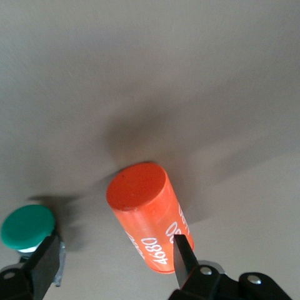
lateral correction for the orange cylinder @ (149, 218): right
